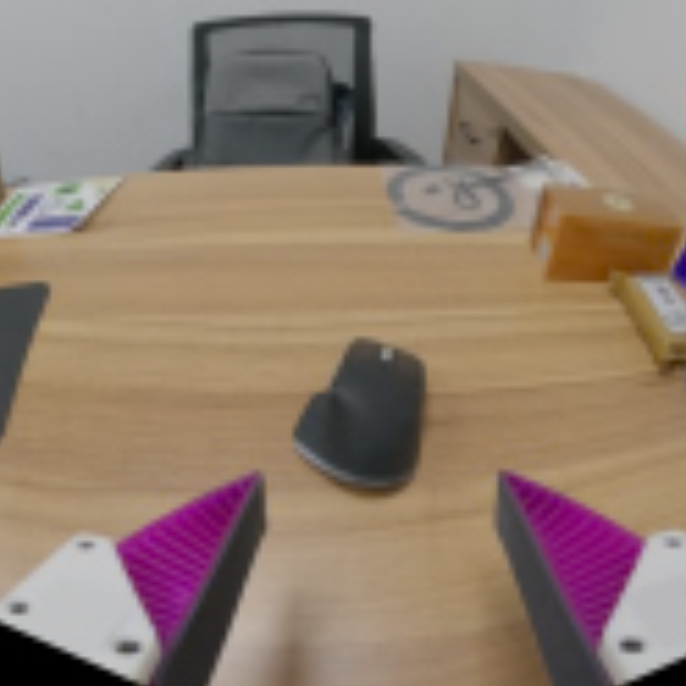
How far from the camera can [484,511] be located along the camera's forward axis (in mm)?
288

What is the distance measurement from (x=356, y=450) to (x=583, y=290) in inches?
12.15

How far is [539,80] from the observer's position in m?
1.12

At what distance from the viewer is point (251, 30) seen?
0.94 metres

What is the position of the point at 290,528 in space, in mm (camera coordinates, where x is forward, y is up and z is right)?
(281, -114, -33)

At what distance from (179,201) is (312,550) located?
44.8 centimetres

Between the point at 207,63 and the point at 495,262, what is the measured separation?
85.7 cm

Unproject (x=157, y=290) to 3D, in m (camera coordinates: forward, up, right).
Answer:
(0.436, 0.047, -0.177)

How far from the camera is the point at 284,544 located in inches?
10.74

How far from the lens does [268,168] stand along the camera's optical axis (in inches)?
24.43

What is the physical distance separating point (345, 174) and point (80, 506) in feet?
1.65

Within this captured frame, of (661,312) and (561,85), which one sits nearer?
(661,312)

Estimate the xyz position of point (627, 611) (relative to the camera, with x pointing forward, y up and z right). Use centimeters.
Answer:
(7.4, -5.7, 5.6)

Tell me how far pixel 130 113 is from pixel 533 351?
1.74 m

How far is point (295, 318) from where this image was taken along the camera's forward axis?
0.41 metres

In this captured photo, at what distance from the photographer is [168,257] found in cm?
47.3

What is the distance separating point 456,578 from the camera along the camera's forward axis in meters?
0.26

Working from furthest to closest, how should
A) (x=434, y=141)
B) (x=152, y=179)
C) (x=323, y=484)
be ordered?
(x=434, y=141) → (x=152, y=179) → (x=323, y=484)

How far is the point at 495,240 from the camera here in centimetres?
50.6

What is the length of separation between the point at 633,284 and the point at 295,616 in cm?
41.0

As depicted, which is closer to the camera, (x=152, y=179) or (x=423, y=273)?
(x=423, y=273)

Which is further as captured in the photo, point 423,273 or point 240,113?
point 240,113

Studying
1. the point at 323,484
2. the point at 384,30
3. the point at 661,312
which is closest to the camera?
the point at 323,484
